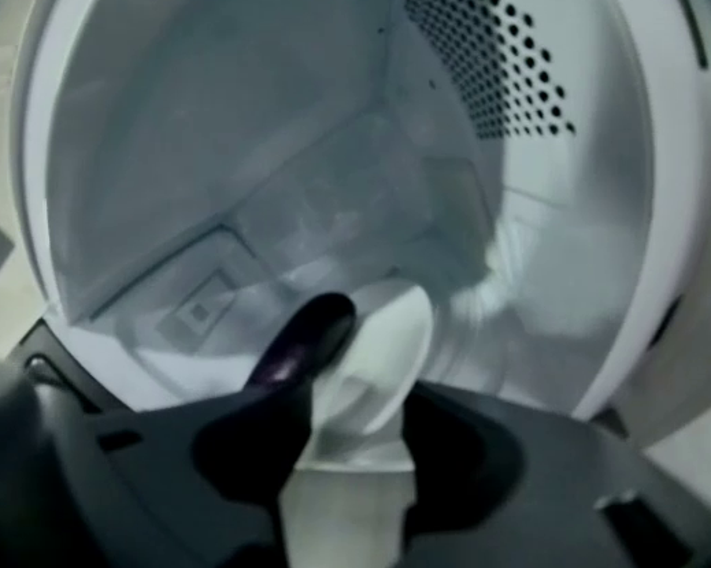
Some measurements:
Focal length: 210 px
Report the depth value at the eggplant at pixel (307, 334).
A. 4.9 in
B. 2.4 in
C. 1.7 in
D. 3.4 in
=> A
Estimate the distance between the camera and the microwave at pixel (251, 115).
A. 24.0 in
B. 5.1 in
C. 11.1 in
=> B
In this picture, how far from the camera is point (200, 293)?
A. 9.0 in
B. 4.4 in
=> A
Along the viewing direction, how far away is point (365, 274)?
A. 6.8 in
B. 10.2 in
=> B
